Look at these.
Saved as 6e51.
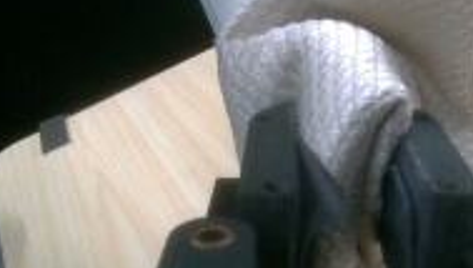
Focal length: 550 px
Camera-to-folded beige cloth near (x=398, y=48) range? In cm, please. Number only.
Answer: 9.6
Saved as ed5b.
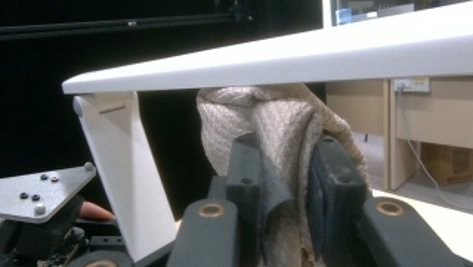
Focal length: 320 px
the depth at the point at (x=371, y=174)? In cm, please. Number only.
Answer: 205.4
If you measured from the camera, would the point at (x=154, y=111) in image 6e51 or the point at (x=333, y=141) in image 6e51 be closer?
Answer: point at (x=333, y=141) in image 6e51
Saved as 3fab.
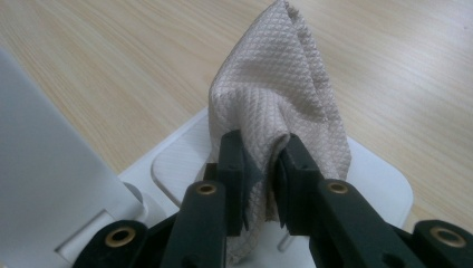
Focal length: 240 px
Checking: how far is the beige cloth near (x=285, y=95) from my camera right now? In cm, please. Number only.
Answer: 9.8
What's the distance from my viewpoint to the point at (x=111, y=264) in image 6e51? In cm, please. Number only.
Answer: 30.6
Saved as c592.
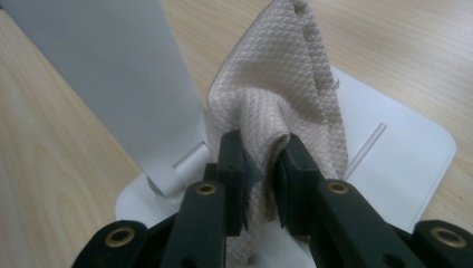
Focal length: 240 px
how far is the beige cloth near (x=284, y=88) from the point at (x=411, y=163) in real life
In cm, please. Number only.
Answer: 9.5
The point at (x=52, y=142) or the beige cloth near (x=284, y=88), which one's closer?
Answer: beige cloth near (x=284, y=88)
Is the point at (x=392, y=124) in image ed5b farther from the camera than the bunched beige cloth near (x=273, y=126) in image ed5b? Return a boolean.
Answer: true
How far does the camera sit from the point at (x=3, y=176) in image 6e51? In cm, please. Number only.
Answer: 40.3
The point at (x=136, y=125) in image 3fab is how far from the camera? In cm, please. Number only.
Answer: 16.5
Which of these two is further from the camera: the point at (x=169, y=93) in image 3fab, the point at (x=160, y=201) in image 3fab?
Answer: point at (x=169, y=93) in image 3fab
